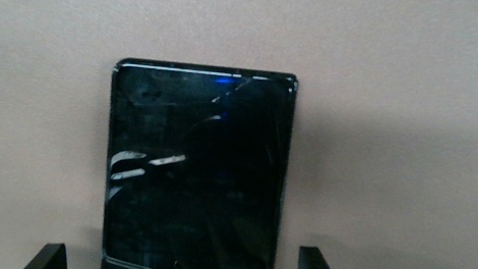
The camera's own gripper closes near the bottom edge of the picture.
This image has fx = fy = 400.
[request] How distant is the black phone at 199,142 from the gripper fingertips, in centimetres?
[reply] around 5.1 centimetres
